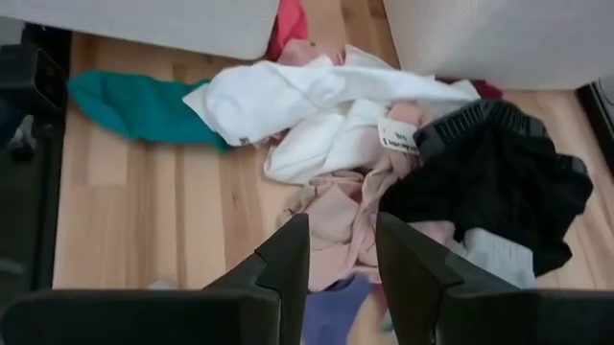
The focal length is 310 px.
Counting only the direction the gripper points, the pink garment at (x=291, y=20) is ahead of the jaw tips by 12 inches.
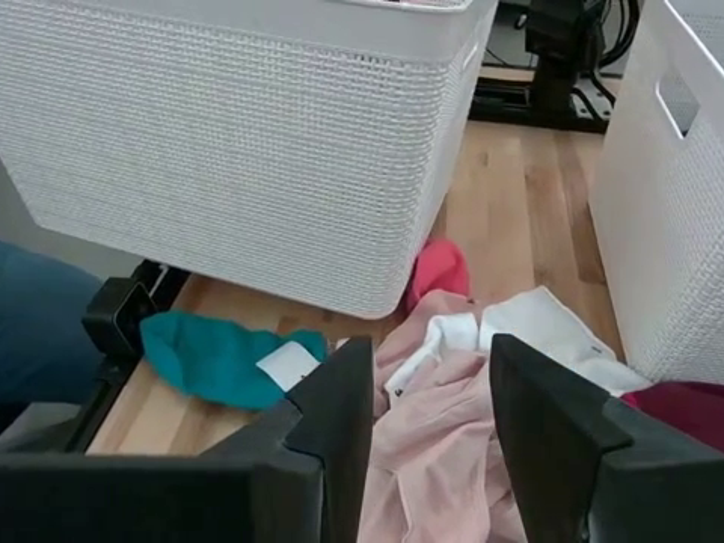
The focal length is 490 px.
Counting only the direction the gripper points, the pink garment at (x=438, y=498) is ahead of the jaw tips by 4 inches.
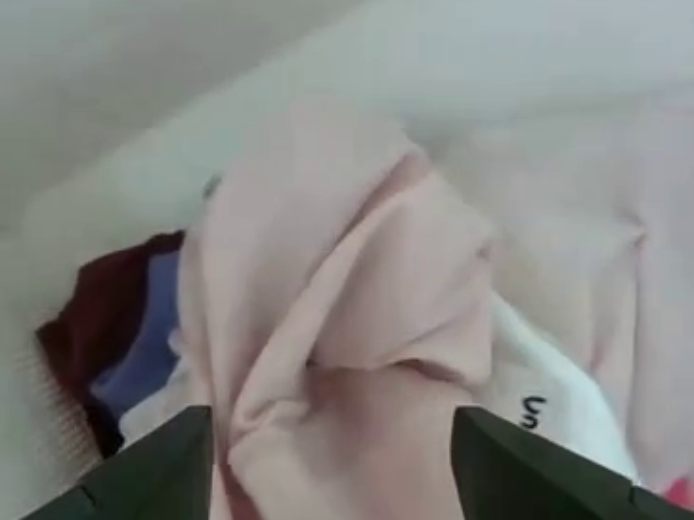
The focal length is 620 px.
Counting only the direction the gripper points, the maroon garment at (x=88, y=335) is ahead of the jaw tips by 5 inches.
